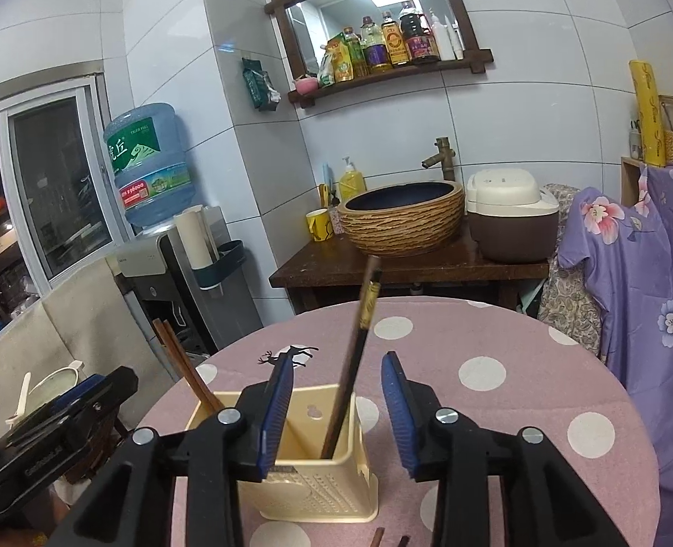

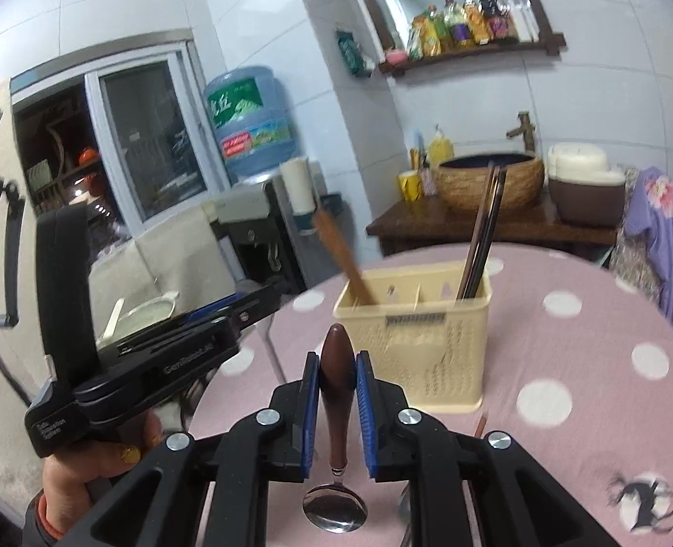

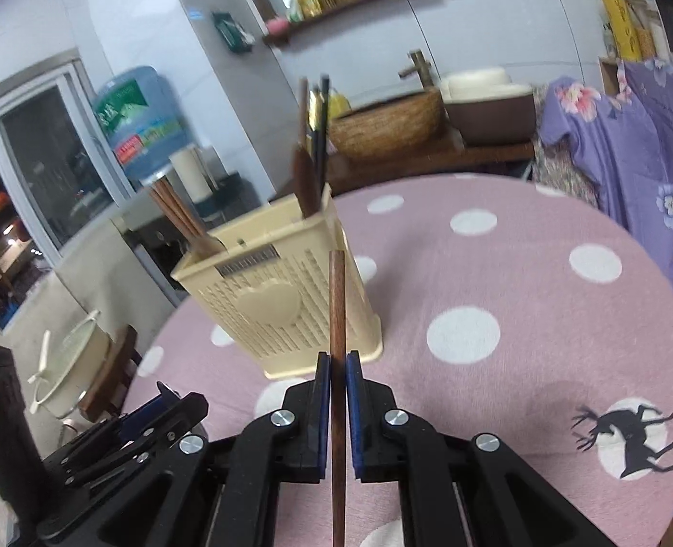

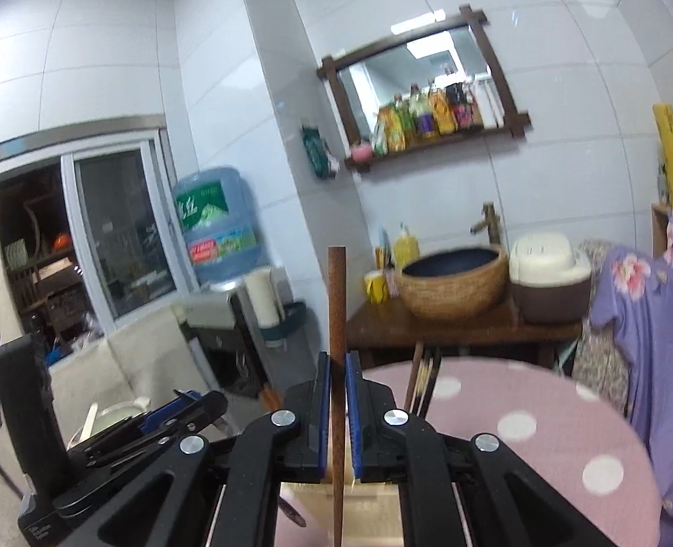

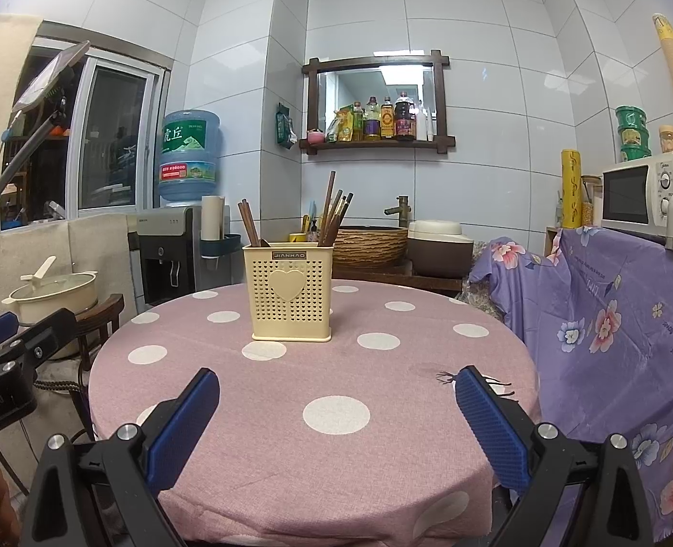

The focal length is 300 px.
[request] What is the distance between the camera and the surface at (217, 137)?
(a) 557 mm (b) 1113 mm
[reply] b
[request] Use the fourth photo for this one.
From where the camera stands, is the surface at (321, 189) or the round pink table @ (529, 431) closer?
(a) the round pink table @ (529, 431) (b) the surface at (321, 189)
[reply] a
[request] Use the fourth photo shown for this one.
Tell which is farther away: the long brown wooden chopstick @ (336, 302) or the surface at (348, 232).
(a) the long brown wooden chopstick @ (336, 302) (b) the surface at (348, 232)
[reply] b
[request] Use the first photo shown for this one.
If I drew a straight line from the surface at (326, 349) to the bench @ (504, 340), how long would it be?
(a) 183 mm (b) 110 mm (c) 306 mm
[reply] c
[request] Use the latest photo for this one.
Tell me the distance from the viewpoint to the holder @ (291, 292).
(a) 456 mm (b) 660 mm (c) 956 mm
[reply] a
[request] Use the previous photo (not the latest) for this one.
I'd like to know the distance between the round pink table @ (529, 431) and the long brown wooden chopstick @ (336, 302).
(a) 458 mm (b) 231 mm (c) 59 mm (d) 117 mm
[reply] a
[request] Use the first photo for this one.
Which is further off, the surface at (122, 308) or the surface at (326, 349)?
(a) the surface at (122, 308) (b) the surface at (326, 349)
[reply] a
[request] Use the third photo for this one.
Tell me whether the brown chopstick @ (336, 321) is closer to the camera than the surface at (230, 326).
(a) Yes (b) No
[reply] a
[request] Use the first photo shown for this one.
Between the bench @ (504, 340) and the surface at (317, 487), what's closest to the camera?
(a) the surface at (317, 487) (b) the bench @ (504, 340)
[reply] a
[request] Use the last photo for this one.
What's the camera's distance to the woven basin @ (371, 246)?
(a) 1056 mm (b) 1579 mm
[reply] a
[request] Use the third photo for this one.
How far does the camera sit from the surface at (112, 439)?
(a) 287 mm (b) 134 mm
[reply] b
